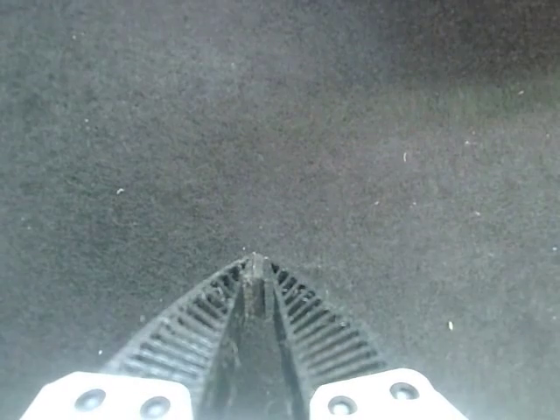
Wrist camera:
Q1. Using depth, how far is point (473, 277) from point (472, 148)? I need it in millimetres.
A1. roughly 45 millimeters

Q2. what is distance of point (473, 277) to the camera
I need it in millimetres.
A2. roughly 133 millimeters

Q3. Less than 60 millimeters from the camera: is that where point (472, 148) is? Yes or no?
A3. no

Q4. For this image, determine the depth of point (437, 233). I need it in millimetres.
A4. roughly 136 millimeters

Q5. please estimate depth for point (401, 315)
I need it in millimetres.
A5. roughly 133 millimeters

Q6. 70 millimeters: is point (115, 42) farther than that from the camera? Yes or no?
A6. yes

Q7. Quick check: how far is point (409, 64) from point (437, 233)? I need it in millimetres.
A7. roughly 61 millimeters

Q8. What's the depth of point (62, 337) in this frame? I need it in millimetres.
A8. roughly 138 millimeters

